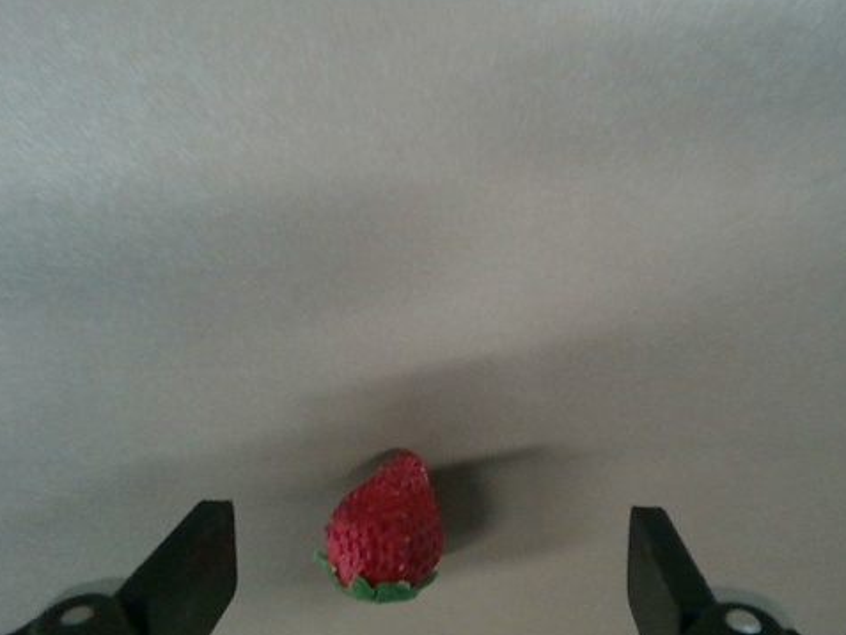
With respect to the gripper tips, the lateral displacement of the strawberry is 0.012m left.
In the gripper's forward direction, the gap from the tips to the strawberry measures 0.007m.
